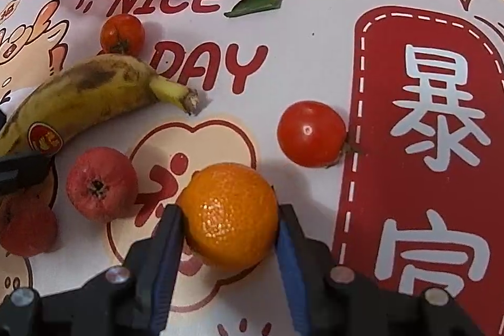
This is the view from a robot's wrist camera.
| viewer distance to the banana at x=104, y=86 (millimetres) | 154 |
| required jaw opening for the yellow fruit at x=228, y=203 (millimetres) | 33 |
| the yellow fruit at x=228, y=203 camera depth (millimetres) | 108 |
